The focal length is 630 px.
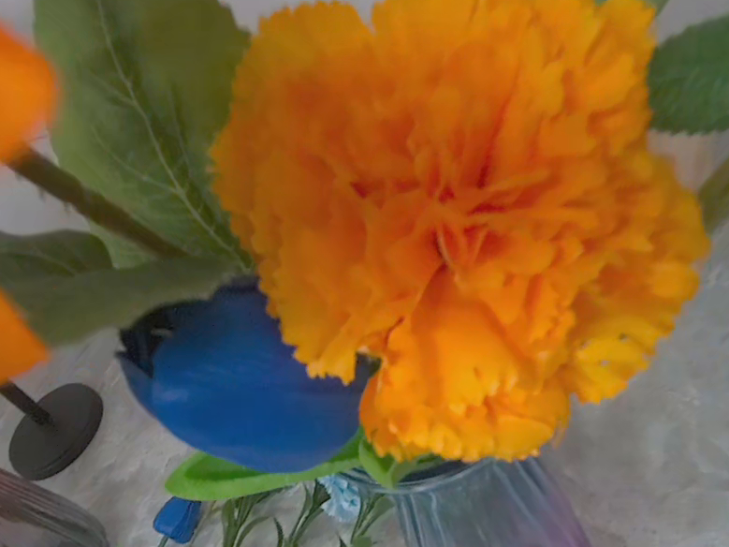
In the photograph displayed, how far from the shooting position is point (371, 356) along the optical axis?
0.336 feet

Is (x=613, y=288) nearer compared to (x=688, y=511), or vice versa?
(x=613, y=288)

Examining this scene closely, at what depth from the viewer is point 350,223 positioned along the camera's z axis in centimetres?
9.5

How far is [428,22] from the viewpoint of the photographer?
9.7cm

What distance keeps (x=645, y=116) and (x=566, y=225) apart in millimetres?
18

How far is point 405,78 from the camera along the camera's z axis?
3.79 inches

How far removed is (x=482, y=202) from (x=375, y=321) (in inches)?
0.86

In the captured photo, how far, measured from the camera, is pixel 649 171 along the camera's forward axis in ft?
0.297

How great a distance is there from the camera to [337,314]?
0.310 ft

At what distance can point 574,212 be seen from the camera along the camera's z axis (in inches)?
3.52

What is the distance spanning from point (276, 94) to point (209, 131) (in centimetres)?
2.5

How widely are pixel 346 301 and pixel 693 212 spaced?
51mm

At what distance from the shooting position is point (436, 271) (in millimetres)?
94

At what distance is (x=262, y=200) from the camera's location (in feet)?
0.328

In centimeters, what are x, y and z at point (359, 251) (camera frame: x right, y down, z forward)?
(-0.1, -0.2, 9.4)

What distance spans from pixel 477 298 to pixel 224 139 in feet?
0.162

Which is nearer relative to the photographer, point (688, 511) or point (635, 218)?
point (635, 218)

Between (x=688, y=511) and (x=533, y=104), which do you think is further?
(x=688, y=511)

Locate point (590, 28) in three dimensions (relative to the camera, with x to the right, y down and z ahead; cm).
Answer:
(3.0, -2.9, 9.0)

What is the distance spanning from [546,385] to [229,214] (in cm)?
5.9

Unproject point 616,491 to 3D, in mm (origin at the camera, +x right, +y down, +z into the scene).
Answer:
(167, 137, 406)
